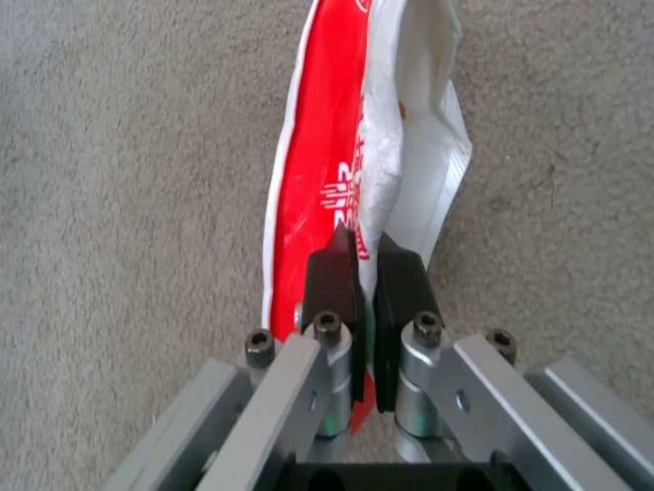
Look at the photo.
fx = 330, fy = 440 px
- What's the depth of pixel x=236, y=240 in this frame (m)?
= 0.187
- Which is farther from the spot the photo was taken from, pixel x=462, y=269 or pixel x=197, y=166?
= pixel x=197, y=166
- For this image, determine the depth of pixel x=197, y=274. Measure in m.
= 0.193
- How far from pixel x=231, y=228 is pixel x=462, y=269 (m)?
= 0.122
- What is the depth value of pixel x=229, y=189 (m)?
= 0.192
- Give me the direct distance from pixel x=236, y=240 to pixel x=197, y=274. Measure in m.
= 0.029
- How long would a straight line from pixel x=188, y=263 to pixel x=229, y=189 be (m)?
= 0.041
